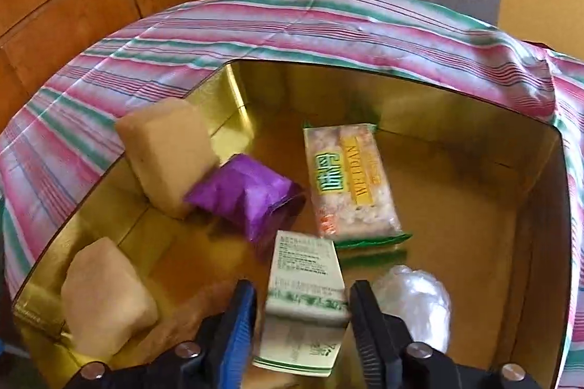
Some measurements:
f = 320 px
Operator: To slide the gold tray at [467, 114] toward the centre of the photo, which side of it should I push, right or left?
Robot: Right.
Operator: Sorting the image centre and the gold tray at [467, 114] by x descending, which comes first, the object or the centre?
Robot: The object.
